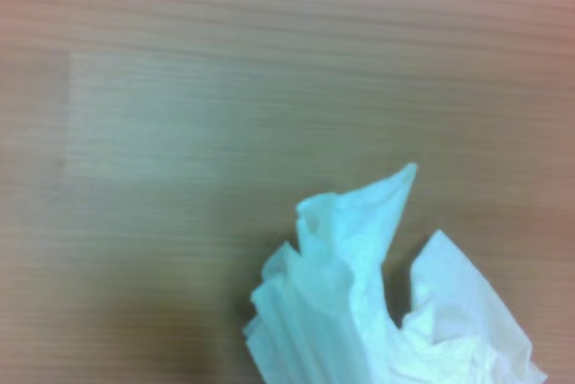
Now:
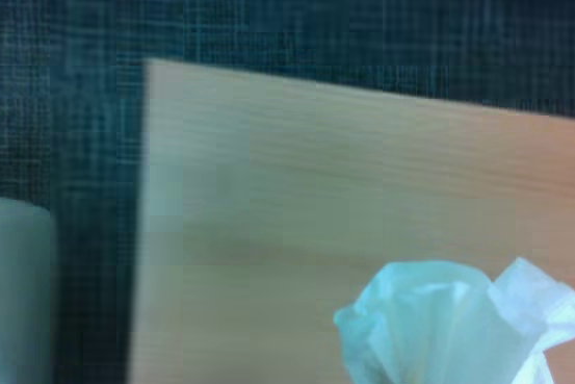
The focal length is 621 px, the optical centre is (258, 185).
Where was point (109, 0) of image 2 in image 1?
out of view
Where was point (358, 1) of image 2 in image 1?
out of view
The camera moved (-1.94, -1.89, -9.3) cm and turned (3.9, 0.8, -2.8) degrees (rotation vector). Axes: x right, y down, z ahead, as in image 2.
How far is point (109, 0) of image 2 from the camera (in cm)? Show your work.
Match in image 1: out of view, so can't triangulate
Estimated depth ≈ 70.3 cm
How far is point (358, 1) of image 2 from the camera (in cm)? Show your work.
Match in image 1: out of view, so can't triangulate
Estimated depth ≈ 75.9 cm
